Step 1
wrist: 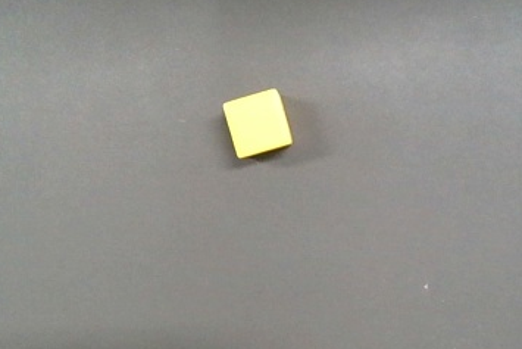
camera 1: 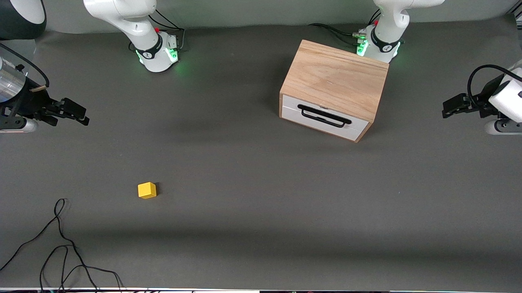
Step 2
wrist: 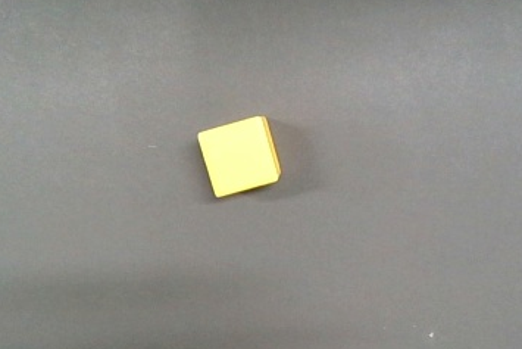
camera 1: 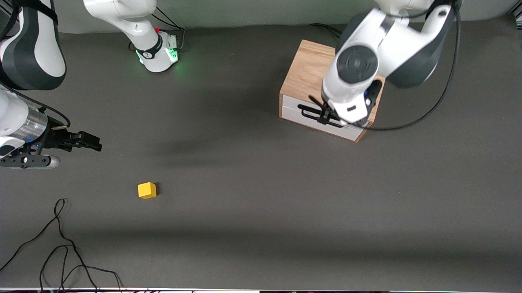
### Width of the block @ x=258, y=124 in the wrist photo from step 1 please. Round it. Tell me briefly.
The width of the block @ x=258, y=124 in the wrist photo from step 1 is 5 cm.

